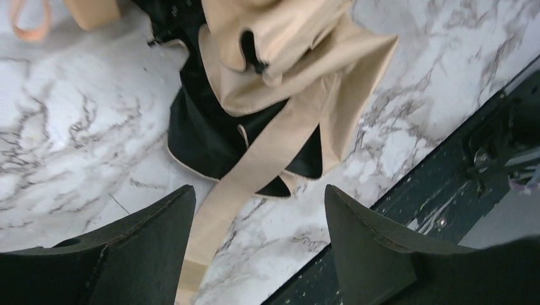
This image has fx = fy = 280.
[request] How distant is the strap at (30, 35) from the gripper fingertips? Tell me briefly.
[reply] That's about 15.6 cm.
